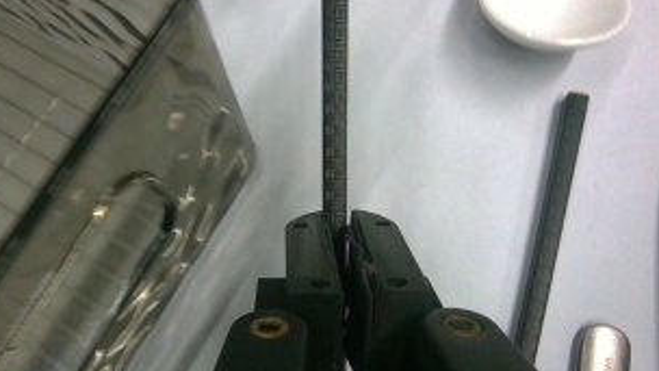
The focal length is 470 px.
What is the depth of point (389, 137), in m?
0.151
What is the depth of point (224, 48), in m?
0.164
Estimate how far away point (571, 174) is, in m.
0.141
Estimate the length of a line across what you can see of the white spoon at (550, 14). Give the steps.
Physical size ~ 4.0 cm
Edge pixels: (484, 14), (629, 14)
Size in pixels = 629 - 484 = 145 px
